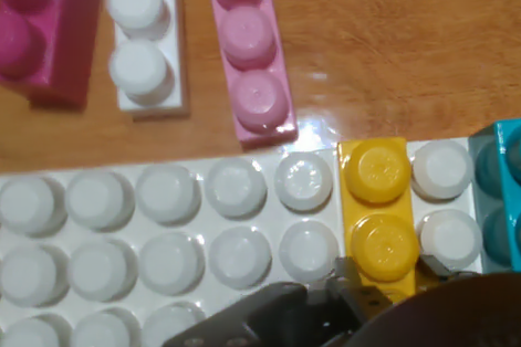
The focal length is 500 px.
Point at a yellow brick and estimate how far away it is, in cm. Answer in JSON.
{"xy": [375, 165], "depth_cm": 20.9}
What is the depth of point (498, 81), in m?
0.266
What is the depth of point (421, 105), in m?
0.266
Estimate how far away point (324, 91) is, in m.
0.268
